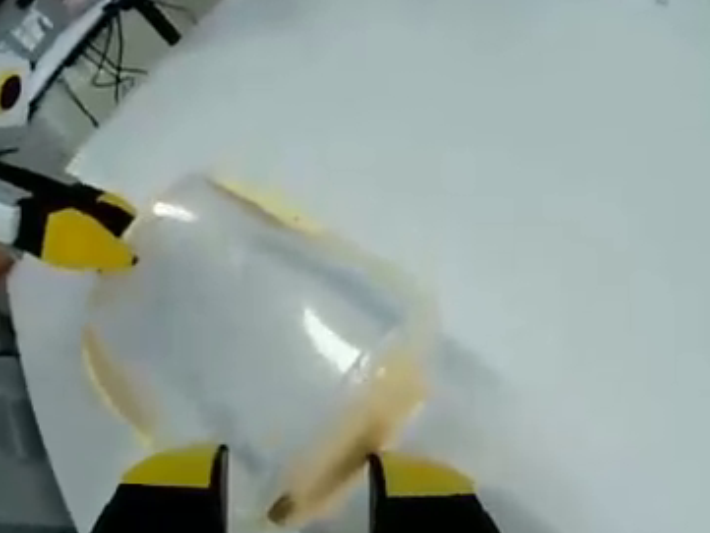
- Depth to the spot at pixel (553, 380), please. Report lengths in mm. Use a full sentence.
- Seen from the camera, the spot at pixel (553, 380) lies at a depth of 167 mm.
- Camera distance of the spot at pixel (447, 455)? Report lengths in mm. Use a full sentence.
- The scene depth at the spot at pixel (447, 455) is 169 mm.
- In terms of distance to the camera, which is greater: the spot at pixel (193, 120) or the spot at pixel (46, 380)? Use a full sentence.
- Of the spot at pixel (193, 120) and the spot at pixel (46, 380), the more remote from the camera is the spot at pixel (193, 120).
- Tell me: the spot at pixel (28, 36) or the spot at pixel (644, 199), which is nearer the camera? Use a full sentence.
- In this photo, of the spot at pixel (28, 36) and the spot at pixel (644, 199), the one closer to the camera is the spot at pixel (644, 199).
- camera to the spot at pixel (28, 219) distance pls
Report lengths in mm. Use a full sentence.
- Judging by eye, the spot at pixel (28, 219) is 154 mm from the camera.
